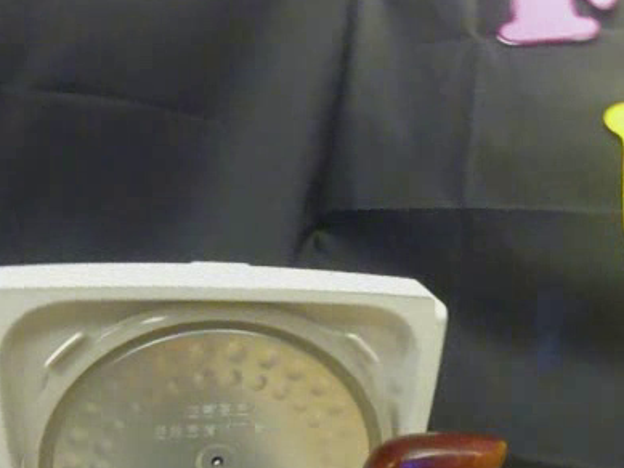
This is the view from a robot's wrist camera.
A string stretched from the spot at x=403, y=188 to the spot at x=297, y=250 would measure 23.6 centimetres.
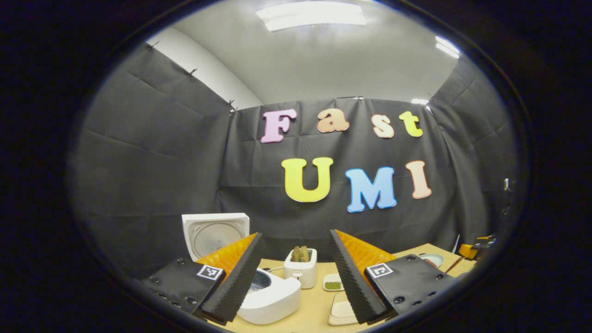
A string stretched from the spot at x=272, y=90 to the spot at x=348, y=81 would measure 165.4 centimetres.
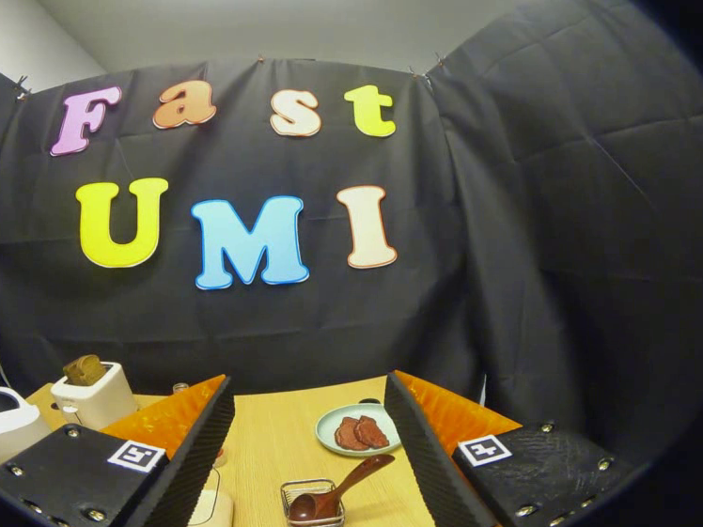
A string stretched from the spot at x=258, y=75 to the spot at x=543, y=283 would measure 128.5 centimetres.
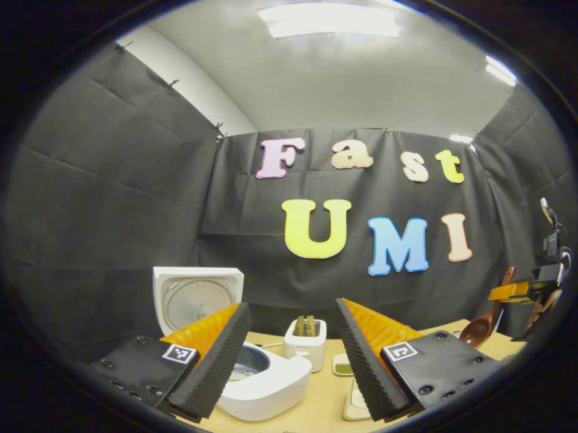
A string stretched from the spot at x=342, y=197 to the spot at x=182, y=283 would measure 88.7 centimetres.
